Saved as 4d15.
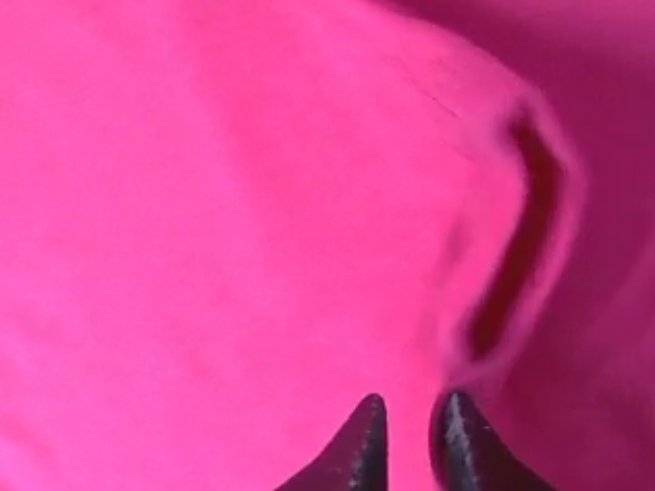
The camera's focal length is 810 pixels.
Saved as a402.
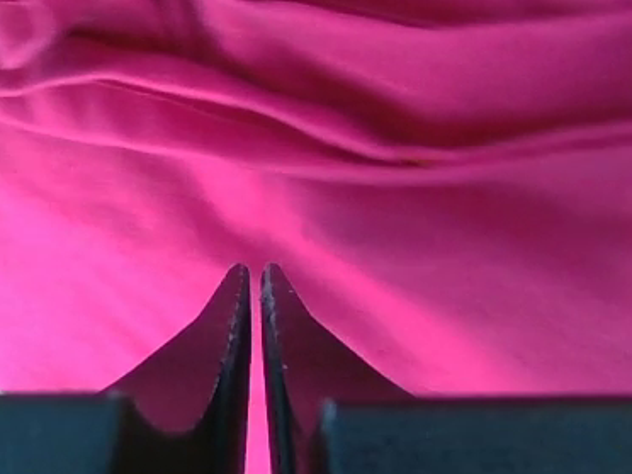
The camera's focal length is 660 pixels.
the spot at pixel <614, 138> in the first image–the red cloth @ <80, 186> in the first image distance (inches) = 5.1
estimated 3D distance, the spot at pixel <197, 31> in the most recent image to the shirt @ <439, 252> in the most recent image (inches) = 2.9
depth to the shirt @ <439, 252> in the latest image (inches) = 5.7
